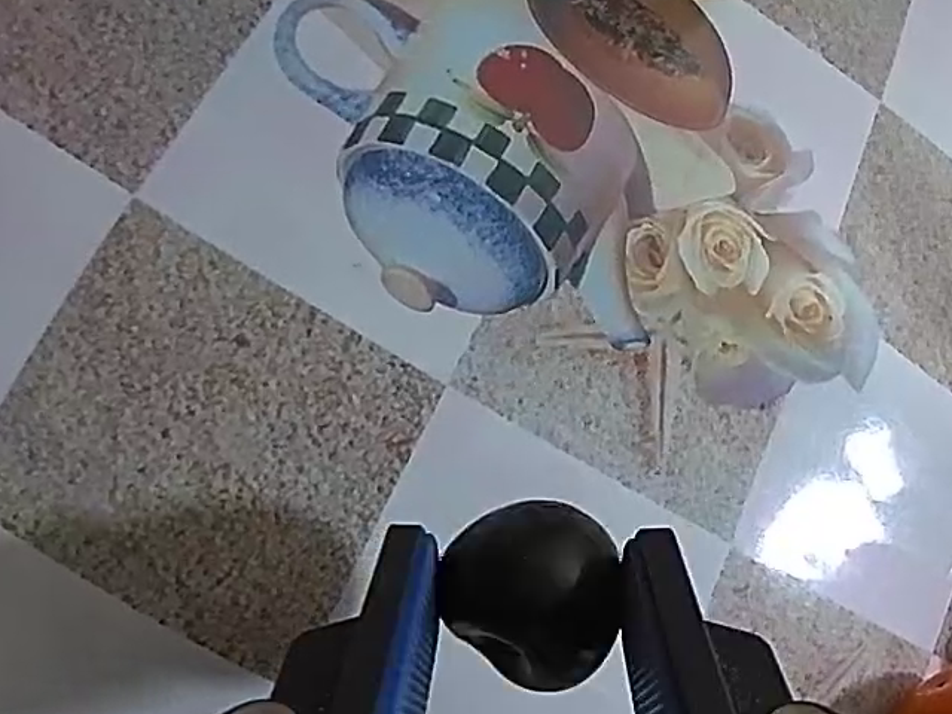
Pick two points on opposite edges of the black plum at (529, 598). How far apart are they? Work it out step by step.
True span ~ 2.5 cm
Edges: (482, 656), (595, 520)
Span in pixels = sqrt((595 - 482)**2 + (656 - 520)**2) = 177 px
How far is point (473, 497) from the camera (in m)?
0.16
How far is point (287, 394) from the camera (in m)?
0.16
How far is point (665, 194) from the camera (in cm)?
19.3
